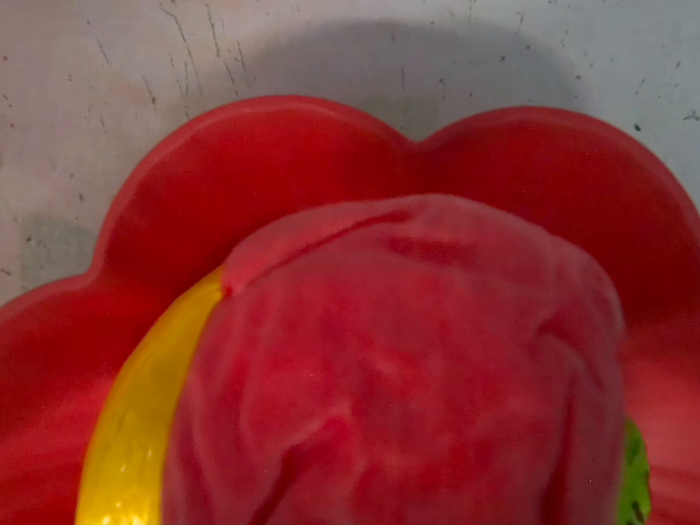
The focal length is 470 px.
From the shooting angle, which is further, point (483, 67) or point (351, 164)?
point (483, 67)

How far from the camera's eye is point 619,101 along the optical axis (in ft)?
0.528

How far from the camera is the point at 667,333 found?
0.421 feet

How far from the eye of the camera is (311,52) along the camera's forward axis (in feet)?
0.542

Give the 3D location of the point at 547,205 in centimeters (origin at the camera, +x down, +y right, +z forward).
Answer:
(-1.5, 5.6, 12.7)

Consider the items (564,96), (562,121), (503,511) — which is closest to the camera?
(503,511)

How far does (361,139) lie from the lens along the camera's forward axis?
0.118 meters

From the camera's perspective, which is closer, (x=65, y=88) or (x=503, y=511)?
(x=503, y=511)

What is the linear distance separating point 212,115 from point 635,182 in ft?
0.357

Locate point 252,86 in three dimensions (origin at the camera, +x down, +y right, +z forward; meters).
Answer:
(-0.059, -0.034, 0.167)

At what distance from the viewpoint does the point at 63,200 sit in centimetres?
17.5

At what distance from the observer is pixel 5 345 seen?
0.423ft

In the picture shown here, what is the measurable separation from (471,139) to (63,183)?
0.145 m

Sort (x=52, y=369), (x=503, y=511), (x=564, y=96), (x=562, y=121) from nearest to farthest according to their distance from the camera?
(x=503, y=511) → (x=562, y=121) → (x=52, y=369) → (x=564, y=96)

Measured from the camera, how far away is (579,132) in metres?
0.112

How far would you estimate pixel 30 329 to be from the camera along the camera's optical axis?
0.129 m

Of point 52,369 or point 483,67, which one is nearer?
point 52,369

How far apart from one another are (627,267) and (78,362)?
15.8 centimetres

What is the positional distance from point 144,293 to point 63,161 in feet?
0.233

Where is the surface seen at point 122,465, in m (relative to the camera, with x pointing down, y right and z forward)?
(0.040, -0.047, 0.105)

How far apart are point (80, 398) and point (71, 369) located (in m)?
0.012

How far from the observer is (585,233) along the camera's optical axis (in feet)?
0.420

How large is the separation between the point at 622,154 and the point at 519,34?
0.071 m
